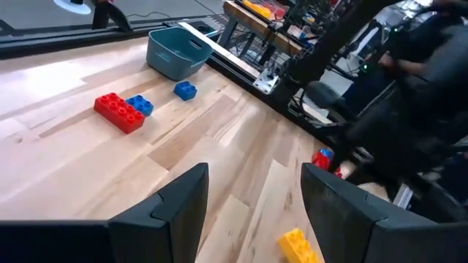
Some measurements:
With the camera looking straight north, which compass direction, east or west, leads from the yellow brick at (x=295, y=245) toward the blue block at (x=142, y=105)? west
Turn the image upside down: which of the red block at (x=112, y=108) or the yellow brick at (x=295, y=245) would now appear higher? the yellow brick
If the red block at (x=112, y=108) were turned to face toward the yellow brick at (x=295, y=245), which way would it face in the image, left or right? right
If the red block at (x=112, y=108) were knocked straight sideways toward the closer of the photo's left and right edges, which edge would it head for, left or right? left
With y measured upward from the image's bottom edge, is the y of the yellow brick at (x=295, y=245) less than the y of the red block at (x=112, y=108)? yes
